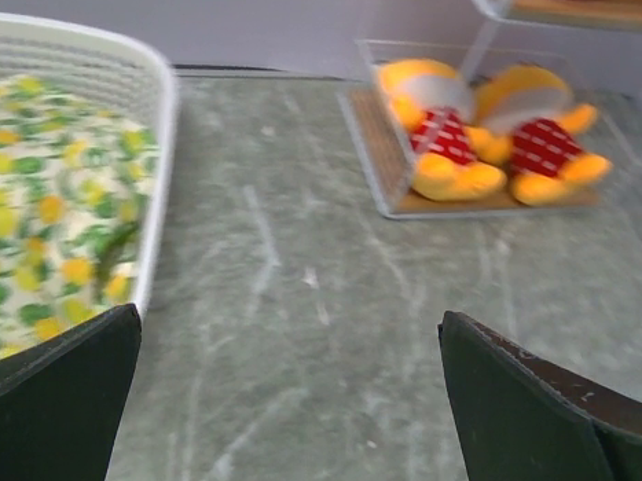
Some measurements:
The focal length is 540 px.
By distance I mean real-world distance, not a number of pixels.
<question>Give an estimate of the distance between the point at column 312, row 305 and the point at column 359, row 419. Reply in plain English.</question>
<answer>Looks like 0.111m.</answer>
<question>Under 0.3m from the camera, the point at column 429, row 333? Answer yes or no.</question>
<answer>No.</answer>
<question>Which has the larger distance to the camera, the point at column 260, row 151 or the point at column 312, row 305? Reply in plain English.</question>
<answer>the point at column 260, row 151</answer>
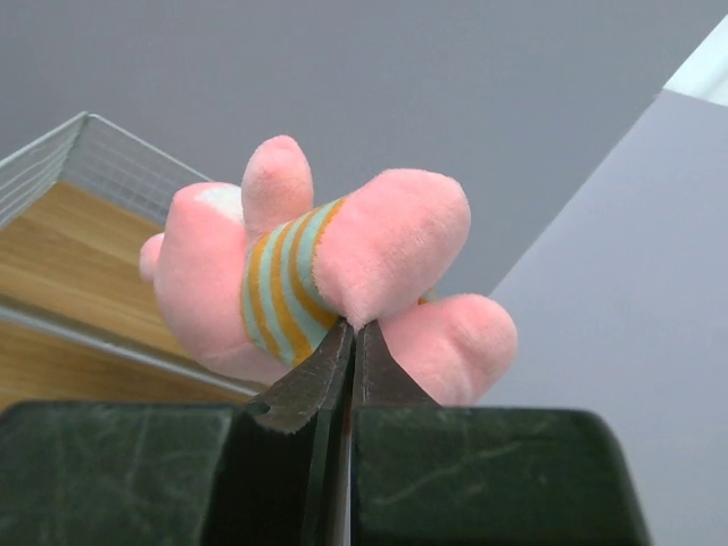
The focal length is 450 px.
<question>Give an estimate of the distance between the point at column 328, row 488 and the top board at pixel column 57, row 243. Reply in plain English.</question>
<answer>Looks like 0.352m.</answer>
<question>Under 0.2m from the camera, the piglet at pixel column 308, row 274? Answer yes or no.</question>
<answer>Yes.</answer>
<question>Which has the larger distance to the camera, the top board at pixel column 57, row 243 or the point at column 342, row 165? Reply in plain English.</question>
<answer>the point at column 342, row 165</answer>
